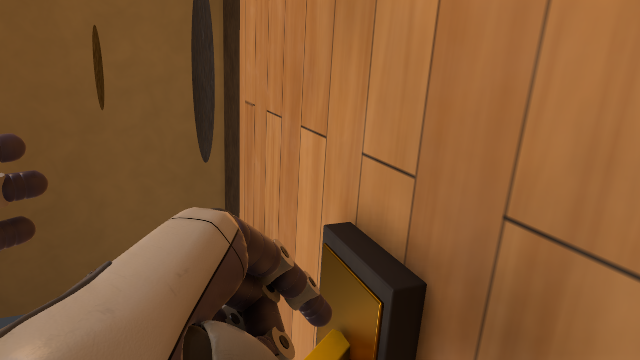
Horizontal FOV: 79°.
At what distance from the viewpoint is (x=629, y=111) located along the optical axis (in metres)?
0.155

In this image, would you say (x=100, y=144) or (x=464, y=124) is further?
(x=100, y=144)

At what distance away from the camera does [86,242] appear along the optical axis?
520.0 centimetres

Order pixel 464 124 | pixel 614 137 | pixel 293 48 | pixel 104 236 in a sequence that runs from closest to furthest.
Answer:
pixel 614 137 < pixel 464 124 < pixel 293 48 < pixel 104 236

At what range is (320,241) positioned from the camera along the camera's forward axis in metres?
0.457

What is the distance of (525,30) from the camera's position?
195 millimetres

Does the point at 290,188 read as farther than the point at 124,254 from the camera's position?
Yes

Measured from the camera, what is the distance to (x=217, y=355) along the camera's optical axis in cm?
8.9

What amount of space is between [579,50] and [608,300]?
0.109m

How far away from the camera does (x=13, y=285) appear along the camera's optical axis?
4999 millimetres

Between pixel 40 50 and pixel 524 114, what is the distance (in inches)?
218.86

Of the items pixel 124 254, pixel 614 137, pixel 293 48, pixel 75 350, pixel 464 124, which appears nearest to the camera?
pixel 75 350

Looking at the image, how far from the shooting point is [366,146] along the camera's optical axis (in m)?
0.346

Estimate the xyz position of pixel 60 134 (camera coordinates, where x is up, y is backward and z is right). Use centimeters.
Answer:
(55.5, -473.9, -316.8)

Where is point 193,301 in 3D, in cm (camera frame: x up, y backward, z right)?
(-3.0, -9.6, -3.1)

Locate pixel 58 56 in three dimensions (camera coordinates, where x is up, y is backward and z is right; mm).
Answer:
(1436, -4516, -3041)

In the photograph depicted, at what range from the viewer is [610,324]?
6.54 inches

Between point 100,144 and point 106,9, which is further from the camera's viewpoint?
point 100,144

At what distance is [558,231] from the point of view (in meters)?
0.185

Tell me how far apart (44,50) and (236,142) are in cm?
238.7

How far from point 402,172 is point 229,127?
5036mm

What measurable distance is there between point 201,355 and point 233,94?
4.906 metres

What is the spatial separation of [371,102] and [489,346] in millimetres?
203
